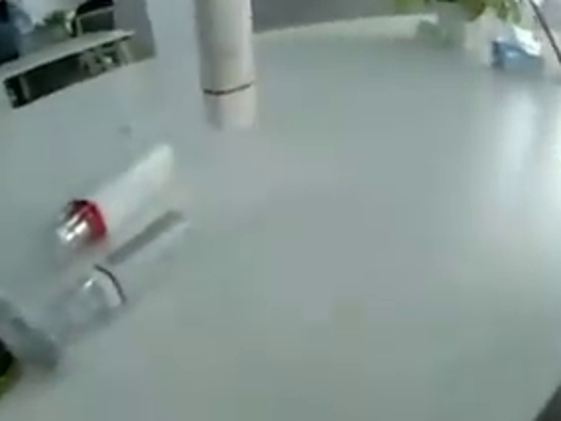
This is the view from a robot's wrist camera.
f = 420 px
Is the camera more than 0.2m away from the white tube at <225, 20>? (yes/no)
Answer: yes
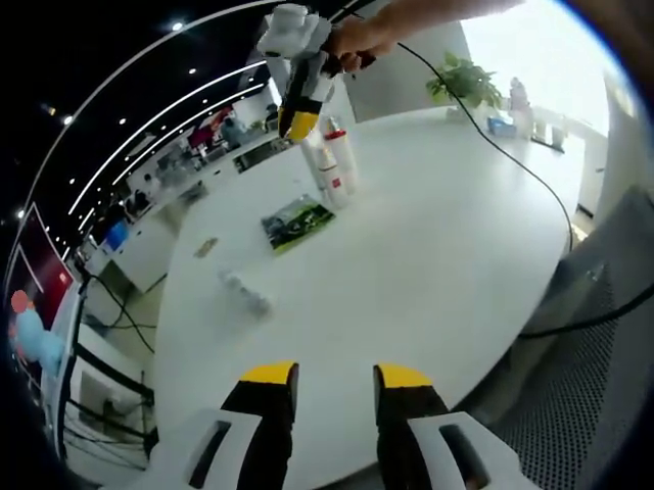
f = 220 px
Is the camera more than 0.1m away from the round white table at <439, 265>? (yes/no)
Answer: yes
